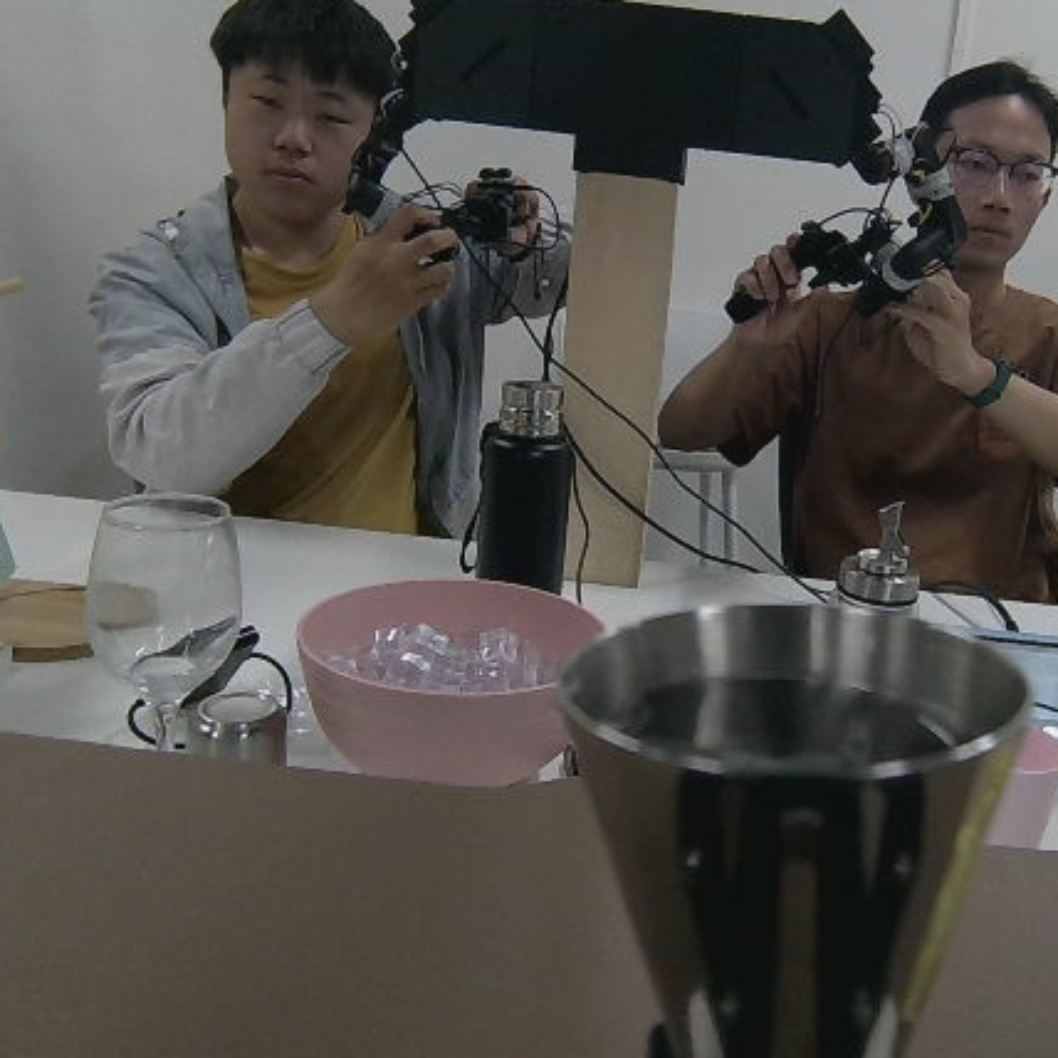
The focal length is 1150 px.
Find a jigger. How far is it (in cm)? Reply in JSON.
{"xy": [755, 799], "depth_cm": 17.1}
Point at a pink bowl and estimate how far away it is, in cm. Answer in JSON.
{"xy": [453, 737], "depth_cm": 64.6}
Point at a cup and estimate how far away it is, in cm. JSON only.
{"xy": [1041, 762], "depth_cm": 69.2}
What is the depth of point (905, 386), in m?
1.50
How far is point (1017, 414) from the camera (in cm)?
128.9
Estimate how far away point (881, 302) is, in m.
1.17
